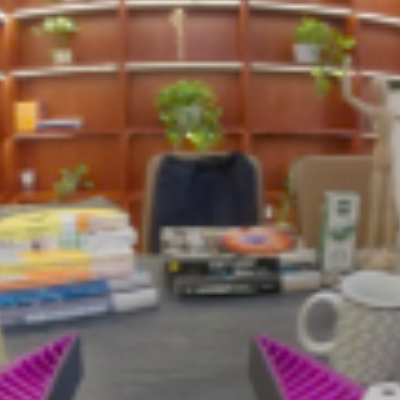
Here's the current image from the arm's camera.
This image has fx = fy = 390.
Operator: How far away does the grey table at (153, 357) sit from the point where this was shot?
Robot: 40 centimetres
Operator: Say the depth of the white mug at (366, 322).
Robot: 31 centimetres
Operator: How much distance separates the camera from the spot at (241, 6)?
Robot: 230 centimetres
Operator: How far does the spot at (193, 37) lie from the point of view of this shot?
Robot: 245 centimetres
